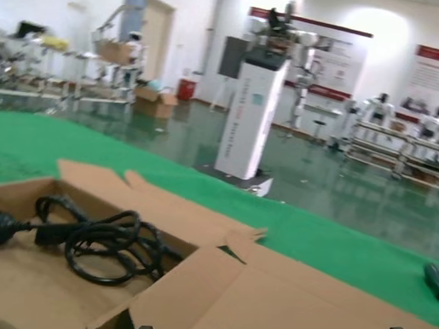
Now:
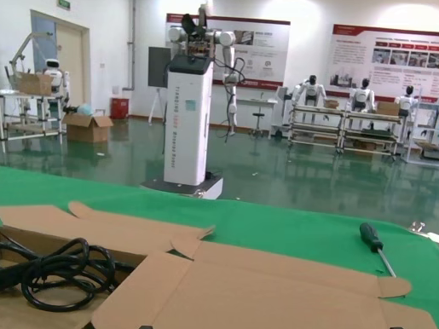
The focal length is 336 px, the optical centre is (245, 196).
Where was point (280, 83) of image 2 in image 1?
[349, 96]
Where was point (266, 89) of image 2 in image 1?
[333, 98]
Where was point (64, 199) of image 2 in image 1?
[121, 165]
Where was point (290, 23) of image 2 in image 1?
[372, 36]
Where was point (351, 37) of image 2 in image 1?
[435, 62]
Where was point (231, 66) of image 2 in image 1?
[306, 67]
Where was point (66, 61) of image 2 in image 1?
[148, 36]
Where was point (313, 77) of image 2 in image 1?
[384, 95]
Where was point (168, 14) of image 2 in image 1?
[252, 8]
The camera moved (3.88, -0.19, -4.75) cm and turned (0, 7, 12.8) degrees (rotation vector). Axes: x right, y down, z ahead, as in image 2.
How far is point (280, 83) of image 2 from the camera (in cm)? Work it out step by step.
Same point in image 1: (349, 96)
Lens distortion: small
Without the rotation = (349, 96) rotated by (0, -7, -12.8) degrees = (282, 83)
Disparity in x = 282 - 280 = 2 px, too small to triangulate
Depth by eye ≈ 635.4 cm
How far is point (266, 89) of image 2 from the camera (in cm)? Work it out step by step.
Same point in image 1: (333, 98)
Lens distortion: small
Without the rotation = (333, 98) rotated by (0, -7, -12.8) degrees = (267, 88)
Disparity in x = 267 - 266 = 1 px, too small to triangulate
Depth by eye ≈ 643.0 cm
